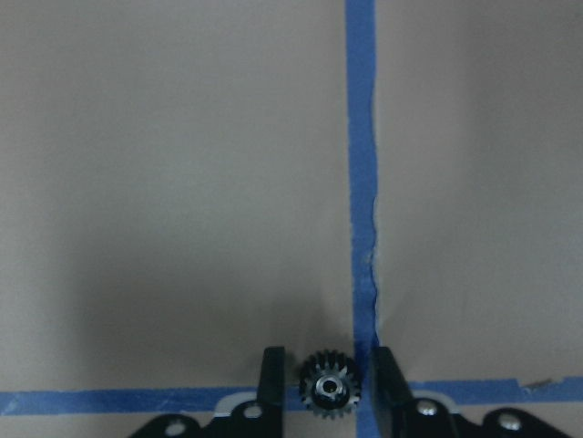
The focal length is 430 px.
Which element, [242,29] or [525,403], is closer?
[242,29]

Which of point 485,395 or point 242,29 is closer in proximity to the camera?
point 242,29

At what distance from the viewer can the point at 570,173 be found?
0.144m

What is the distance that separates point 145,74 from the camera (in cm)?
14.3

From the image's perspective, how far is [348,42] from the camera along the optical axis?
13.8cm

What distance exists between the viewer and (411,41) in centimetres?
13.8

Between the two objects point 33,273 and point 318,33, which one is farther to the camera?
point 33,273

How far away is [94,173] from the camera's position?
151 mm

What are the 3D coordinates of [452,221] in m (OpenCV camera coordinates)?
(0.053, 0.001, 0.149)

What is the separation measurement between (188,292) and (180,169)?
4.5 centimetres

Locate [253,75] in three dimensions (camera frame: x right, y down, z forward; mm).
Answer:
(-15, -47, 142)

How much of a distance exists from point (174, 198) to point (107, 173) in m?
0.025

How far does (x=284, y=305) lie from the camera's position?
0.157 m

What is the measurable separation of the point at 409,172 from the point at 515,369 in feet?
0.278

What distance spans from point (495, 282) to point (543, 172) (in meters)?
0.041

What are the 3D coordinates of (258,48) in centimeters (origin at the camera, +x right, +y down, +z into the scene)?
(-1.3, -5.6, 14.0)

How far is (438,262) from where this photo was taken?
0.152 metres

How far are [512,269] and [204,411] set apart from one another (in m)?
0.127

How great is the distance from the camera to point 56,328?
16.3 centimetres

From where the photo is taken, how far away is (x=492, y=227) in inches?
5.85

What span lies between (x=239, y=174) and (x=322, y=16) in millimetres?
58
